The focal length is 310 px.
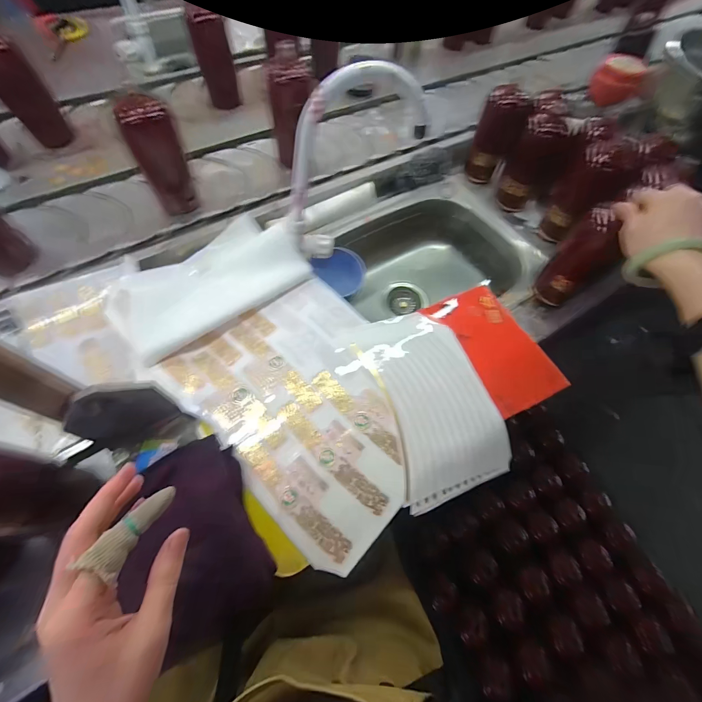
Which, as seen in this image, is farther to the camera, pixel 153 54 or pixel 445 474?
pixel 153 54

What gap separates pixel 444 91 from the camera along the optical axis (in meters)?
0.866

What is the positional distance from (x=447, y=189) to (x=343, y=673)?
0.850 metres

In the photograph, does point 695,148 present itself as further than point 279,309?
Yes

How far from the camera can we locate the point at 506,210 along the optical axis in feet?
2.276

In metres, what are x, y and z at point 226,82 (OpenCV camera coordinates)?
(-0.287, -0.622, 0.727)

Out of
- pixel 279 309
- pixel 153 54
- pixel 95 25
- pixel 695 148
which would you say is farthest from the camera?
pixel 95 25

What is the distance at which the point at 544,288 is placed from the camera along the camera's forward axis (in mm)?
557

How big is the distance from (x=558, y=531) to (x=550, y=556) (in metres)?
0.061

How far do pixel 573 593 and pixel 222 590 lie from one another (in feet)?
2.781

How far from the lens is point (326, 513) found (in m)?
0.387

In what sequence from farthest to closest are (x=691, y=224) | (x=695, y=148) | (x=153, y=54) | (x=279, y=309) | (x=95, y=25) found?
(x=95, y=25)
(x=153, y=54)
(x=695, y=148)
(x=279, y=309)
(x=691, y=224)

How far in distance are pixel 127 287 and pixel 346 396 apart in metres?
0.370

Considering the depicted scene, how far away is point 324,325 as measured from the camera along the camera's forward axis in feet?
1.658

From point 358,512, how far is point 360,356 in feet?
0.708

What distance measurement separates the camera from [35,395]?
0.301m

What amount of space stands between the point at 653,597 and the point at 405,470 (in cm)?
89.7

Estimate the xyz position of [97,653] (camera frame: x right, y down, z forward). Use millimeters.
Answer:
(-157, 188, 195)

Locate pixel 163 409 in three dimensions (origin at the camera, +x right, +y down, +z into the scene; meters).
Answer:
(-0.247, 0.077, 0.414)

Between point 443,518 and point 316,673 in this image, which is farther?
point 443,518

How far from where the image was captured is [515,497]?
2.721ft

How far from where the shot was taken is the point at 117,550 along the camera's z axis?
21.6cm

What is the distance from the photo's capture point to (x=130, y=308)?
46.5cm
